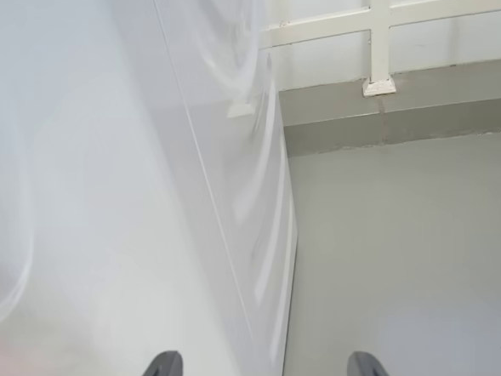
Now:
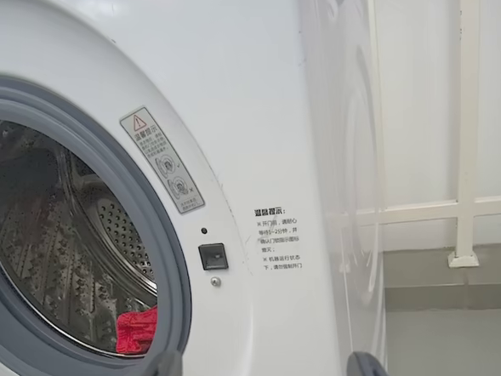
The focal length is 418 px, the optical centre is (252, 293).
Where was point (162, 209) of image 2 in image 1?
out of view
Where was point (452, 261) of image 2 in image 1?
[367, 89]
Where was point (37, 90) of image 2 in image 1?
out of view
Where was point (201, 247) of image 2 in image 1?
out of view
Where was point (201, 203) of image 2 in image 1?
out of view
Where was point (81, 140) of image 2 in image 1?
out of view
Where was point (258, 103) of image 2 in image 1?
out of view
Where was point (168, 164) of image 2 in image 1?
out of view
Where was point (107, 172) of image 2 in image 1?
out of view
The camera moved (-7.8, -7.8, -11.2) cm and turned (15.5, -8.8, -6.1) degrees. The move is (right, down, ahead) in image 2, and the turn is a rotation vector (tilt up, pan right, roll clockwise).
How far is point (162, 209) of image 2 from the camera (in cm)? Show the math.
Same point in image 1: out of view, so can't triangulate
Estimated depth: about 34.2 cm
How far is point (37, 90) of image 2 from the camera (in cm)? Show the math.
Same point in image 1: out of view, so can't triangulate
Estimated depth: about 32.2 cm
